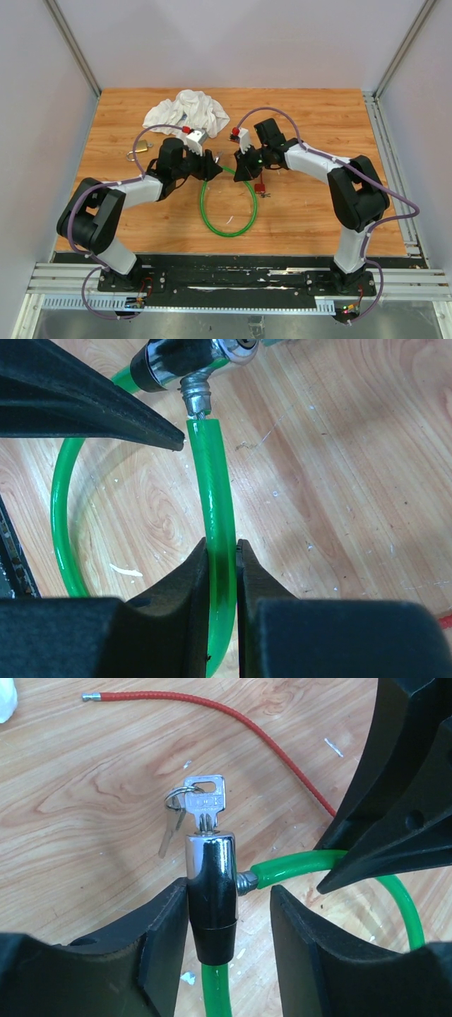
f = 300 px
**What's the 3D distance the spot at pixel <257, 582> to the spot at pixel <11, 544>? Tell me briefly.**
Close to 329 mm.

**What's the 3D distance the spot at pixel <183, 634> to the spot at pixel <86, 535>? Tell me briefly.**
Close to 228 mm.

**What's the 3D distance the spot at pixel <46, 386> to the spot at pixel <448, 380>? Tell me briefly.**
Close to 179 mm.

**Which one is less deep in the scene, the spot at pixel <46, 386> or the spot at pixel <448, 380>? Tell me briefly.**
the spot at pixel <46, 386>

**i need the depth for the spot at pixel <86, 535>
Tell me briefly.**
I'd say 265 mm.

